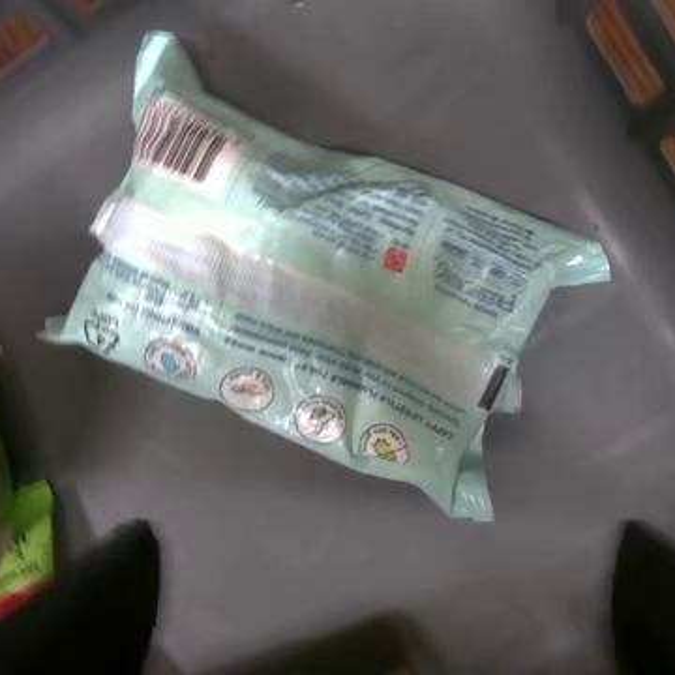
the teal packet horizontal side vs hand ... Left
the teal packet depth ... 0.14 m
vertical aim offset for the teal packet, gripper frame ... Up: 0.02 m
